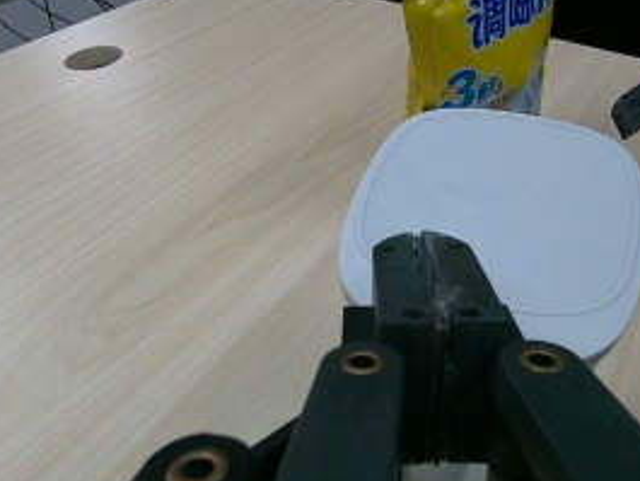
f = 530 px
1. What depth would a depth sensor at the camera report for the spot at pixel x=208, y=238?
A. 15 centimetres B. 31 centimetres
B
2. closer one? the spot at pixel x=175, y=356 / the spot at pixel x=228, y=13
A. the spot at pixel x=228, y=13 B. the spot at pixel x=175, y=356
B
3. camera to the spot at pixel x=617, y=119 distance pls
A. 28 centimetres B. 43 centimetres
A
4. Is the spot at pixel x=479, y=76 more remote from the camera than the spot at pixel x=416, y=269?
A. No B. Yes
B
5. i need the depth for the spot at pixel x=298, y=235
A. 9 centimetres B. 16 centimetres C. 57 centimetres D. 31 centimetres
D
